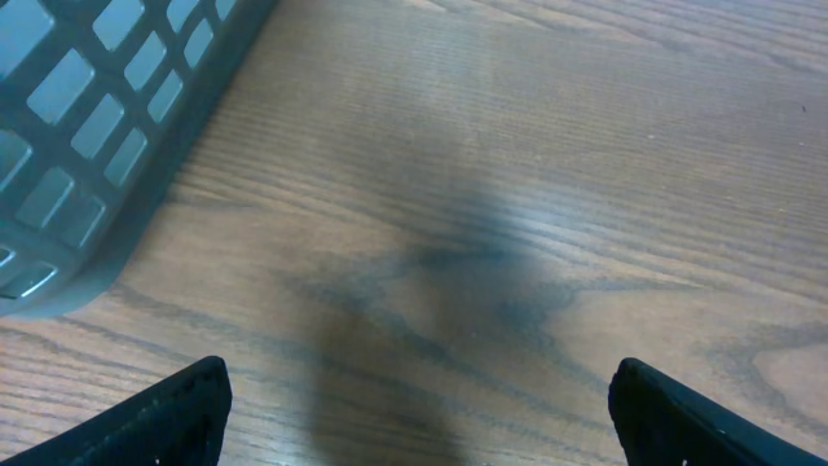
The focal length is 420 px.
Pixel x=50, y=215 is 0.069 m above the table.
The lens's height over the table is 0.220 m.
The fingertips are 0.119 m off the table.
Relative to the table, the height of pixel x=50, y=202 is 0.072 m.
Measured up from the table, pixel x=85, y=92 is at 0.092 m.
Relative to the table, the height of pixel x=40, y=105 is 0.102 m.
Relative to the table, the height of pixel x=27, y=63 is 0.116 m.
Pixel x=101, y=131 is 0.074 m above the table.
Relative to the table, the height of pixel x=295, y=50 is 0.000 m.
